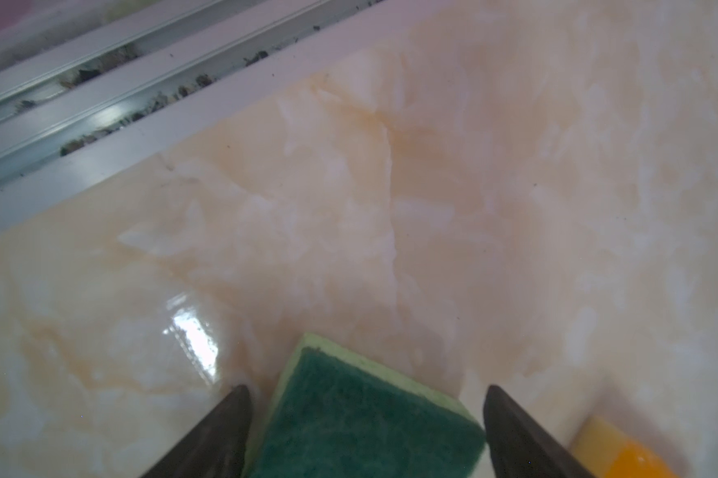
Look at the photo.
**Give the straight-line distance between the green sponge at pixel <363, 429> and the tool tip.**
Roughly 1.1 centimeters

